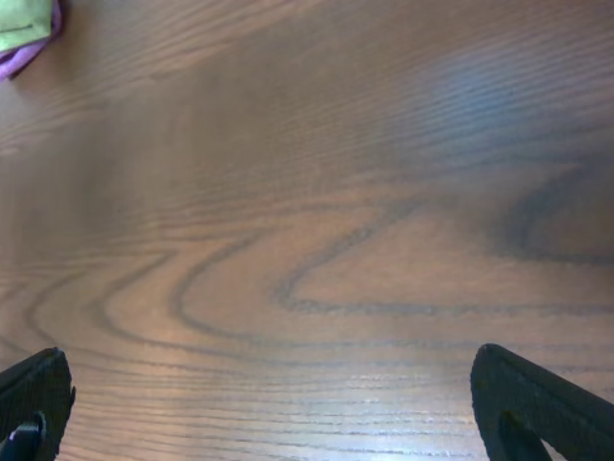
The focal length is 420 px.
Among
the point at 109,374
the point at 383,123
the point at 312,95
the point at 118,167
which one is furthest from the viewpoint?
the point at 118,167

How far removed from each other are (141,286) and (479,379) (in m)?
0.30

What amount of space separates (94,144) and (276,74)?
22.6 centimetres

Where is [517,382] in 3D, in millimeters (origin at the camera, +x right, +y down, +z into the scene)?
(39, 28, 81)

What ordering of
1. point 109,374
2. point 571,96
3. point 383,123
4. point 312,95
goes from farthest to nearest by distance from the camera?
1. point 109,374
2. point 312,95
3. point 383,123
4. point 571,96

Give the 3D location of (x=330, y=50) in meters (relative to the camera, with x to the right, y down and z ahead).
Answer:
(0.017, -0.132, 0.307)

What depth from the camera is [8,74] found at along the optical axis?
0.54 metres

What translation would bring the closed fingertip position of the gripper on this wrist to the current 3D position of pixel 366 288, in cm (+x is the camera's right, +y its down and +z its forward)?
(4.5, 0.0, 16.0)

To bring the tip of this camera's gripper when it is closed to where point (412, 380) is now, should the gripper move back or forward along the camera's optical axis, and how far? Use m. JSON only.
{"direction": "forward", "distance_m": 0.137}

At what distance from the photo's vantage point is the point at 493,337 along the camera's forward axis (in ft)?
0.72

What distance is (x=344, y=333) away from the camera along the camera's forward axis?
0.833 feet

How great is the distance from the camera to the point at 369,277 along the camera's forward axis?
0.26m

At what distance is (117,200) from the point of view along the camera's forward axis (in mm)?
381

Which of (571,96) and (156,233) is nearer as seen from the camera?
(571,96)

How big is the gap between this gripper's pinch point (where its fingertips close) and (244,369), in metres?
0.20

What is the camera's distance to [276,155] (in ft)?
1.01

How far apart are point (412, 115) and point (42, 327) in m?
0.39

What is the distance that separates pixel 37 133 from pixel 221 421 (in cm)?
43.0

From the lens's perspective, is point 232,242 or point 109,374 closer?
point 232,242

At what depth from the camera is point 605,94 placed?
0.22m

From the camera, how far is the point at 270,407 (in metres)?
0.26

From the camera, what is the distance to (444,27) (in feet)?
0.89

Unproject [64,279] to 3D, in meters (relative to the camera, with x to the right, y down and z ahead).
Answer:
(-0.242, 0.049, 0.391)

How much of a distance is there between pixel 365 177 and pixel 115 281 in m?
0.24

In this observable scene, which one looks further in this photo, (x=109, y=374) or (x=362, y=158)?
(x=109, y=374)

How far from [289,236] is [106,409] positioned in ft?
0.70

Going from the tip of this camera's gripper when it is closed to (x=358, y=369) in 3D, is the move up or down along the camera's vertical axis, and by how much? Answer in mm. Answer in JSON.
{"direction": "down", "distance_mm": 46}
